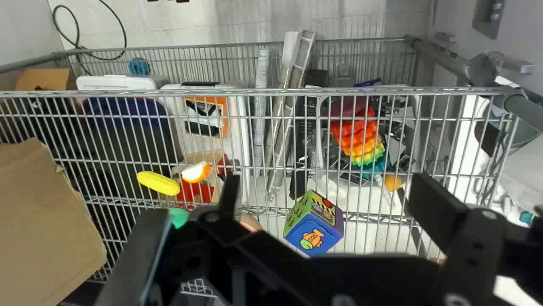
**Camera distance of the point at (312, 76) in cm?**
Roughly 106.8 cm

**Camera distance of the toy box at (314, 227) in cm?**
Roughly 51.1 cm

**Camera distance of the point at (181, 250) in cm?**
Roughly 10.9 cm

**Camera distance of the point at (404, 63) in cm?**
Roughly 109.0 cm

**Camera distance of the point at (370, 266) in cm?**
Roughly 9.3 cm

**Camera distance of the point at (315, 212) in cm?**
Roughly 51.5 cm

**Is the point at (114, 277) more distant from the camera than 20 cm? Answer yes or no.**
No

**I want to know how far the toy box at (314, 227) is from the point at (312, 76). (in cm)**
Roughly 68.2 cm

